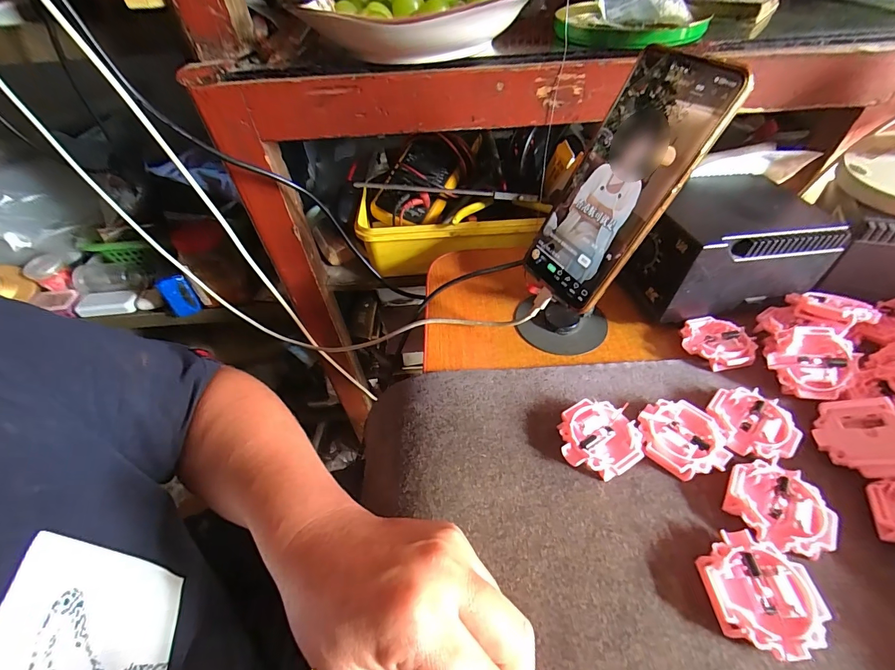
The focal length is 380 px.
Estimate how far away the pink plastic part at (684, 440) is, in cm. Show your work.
Edge pixels: (645, 453), (732, 453)
True size across the line of sight ≈ 6.0 cm
Size in the image = 732 - 645 = 87 px
Distance = focal length × true size / size in the image = 380 × 6.0 / 87 = 26.2 cm
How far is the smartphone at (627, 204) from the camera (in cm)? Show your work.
Edge pixels: (713, 59), (554, 298)
True size across the line of sight ≈ 19.9 cm
Size in the image = √((713 - 554)² + (298 - 59)²) = 287 px
Distance = focal length × true size / size in the image = 380 × 19.9 / 287 = 26.3 cm
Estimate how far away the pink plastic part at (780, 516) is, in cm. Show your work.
Edge pixels: (724, 493), (839, 526)
True size across the line of sight ≈ 7.2 cm
Size in the image = √((839 - 724)² + (526 - 493)²) = 120 px
Distance = focal length × true size / size in the image = 380 × 7.2 / 120 = 22.8 cm
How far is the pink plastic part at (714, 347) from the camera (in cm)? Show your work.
Edge pixels: (681, 344), (757, 344)
True size across the line of sight ≈ 6.4 cm
Size in the image = 757 - 681 = 76 px
Distance = focal length × true size / size in the image = 380 × 6.4 / 76 = 32.0 cm
